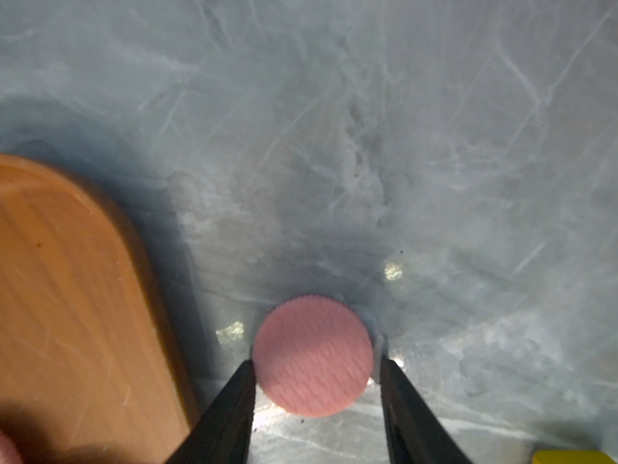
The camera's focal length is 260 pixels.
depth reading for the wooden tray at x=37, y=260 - 0.089 m
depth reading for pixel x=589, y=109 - 0.080 m
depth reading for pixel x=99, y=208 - 0.078 m
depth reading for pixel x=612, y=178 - 0.084 m
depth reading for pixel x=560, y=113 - 0.081 m
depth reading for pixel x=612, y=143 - 0.082 m
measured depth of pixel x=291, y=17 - 0.078 m
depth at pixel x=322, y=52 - 0.080 m
